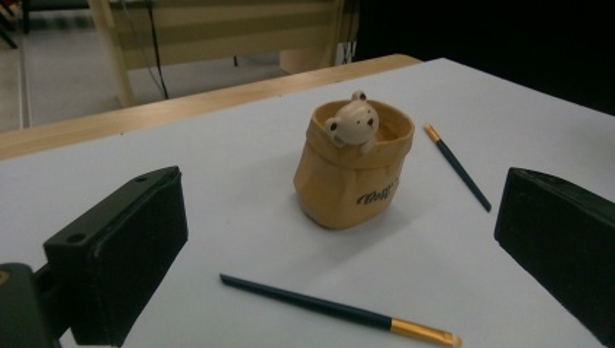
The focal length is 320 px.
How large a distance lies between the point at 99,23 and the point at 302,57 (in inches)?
46.45

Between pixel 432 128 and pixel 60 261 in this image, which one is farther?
pixel 432 128

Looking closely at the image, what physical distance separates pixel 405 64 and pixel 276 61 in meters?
2.075

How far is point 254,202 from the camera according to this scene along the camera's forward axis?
265 millimetres

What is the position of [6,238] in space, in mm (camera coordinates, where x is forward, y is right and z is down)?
(217, -209, 45)

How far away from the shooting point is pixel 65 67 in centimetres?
219.8

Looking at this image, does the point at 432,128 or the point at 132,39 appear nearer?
the point at 432,128

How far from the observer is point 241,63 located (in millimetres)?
2456

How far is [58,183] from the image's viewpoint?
10.39 inches

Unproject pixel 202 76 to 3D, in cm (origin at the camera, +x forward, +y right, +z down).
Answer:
(221.8, -74.3, -69.2)

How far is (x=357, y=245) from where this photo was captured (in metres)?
0.237

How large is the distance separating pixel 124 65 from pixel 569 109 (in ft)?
5.011

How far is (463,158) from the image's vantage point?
34.4 centimetres

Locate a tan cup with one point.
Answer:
(353, 167)

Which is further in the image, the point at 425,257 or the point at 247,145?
the point at 247,145

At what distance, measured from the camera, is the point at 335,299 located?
201mm

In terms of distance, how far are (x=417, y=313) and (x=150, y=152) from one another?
10.71 inches

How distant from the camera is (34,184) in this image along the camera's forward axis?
26.0cm
